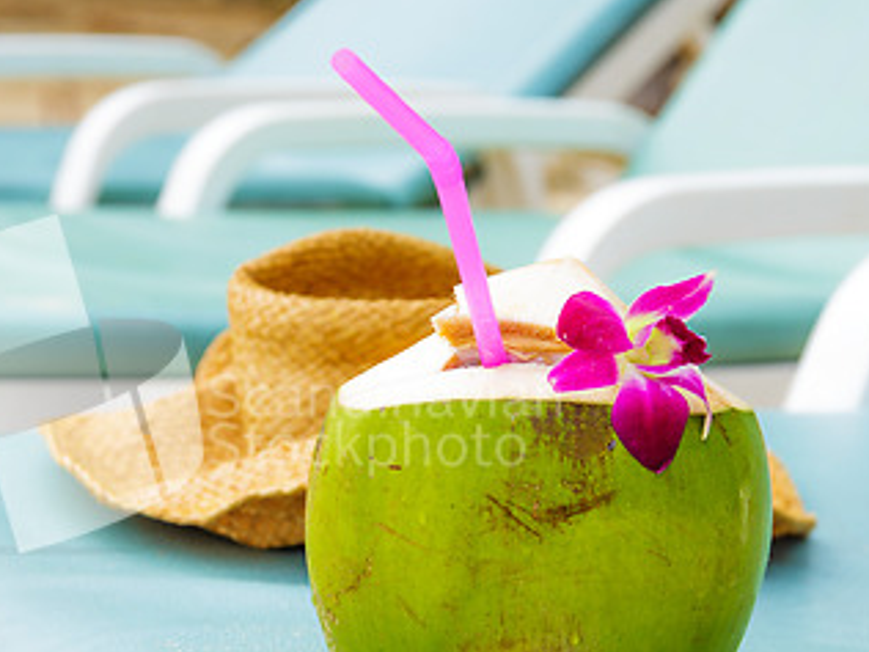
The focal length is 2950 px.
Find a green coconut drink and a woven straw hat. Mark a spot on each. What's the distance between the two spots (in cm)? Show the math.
Green coconut drink: pixel (526, 532), depth ~ 99.2 cm
Woven straw hat: pixel (265, 389), depth ~ 135.1 cm
Gap across the image ~ 9.4 cm
Depth gap = 135.1 - 99.2 = 35.9 cm
Straight-line distance = sqrt(gap across the image**2 + depth gap**2) = sqrt(9.4**2 + 35.9**2) = 37.1 cm
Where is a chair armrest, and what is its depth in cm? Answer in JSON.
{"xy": [361, 127], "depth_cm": 238.3}
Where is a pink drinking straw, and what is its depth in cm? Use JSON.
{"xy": [446, 196], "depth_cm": 99.2}
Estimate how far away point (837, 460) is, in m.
1.466
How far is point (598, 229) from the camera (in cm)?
177.0
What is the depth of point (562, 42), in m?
2.745
